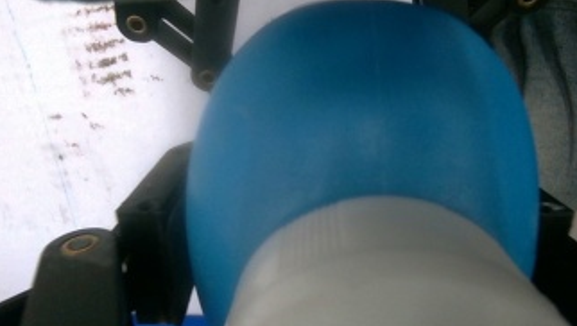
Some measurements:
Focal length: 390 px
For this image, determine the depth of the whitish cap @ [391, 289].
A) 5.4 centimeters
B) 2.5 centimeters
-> A
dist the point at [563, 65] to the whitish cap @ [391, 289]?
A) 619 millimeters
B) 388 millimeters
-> B
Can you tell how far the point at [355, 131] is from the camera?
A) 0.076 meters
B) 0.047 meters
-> A
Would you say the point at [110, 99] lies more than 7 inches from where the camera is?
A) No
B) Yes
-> B
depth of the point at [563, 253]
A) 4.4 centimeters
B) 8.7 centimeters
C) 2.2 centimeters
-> B
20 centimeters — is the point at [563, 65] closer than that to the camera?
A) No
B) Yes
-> A
